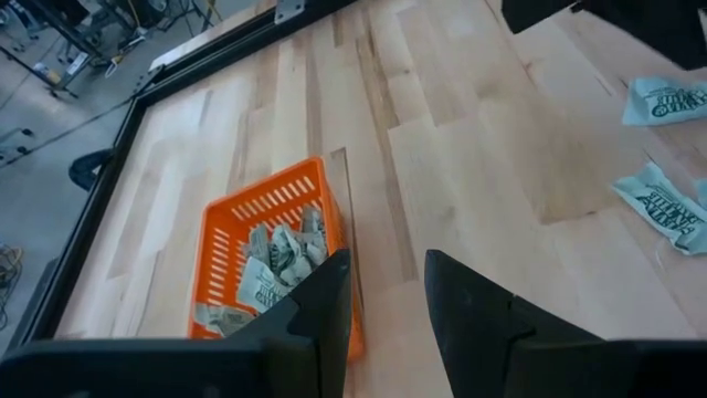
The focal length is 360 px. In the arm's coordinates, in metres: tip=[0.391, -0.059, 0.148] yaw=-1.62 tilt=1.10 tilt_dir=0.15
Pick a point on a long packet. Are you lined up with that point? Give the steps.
Long packet: at (671, 211)
Where the gripper would land if lowered straight down: (463, 379)
Gap right in the picture ≈ 0.135 m
Gap up in the picture ≈ 0.071 m
Picture right, in the arm's axes = (cos(yaw), sin(yaw)) = (cos(-1.62), sin(-1.62)) = (-0.049, -0.999)
Picture up, in the arm's axes = (-sin(yaw), cos(yaw)) = (0.999, -0.049)
Move = gap right · picture right + gap up · picture up = 0.135 · (-0.049, -0.999) + 0.071 · (0.999, -0.049) = (0.064, -0.138) m
Goal = tip + move = (0.391, -0.059) + (0.064, -0.138) = (0.455, -0.197) m
Length of the move = √(0.064² + (-0.138)²) = 0.152 m
Lined up (within 0.02 m)? 0.152 ≥ 0.02, so no
